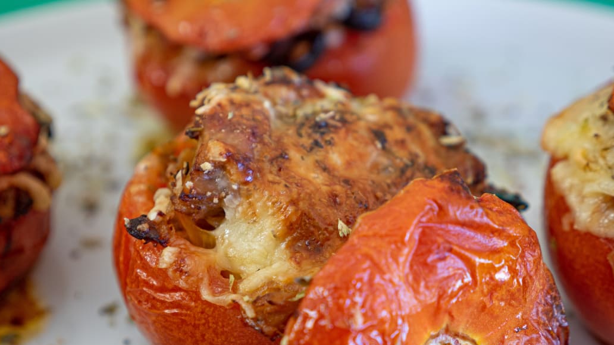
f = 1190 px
**Depth reading at the red tomato at (437, 303)?
[A] 0.099 m
[B] 0.203 m
[C] 0.415 m
[D] 0.048 m**
[B]

**Can you tell how far the baked stuffed tomato at (262, 217) is from the camera?
[A] 0.361 m
[B] 0.223 m**
[B]

**Work out how far the surface at (147, 71) is from the camera's viewpoint.
[A] 0.166 m
[B] 0.327 m**
[B]

**What's the range from the camera to the surface at (107, 215)?
[A] 0.176 m
[B] 0.308 m
[C] 0.540 m**
[B]

**Estimate the distance between the camera and the surface at (582, 288).
[A] 0.376 m
[B] 0.855 m
[C] 0.567 m
[D] 0.249 m**
[D]

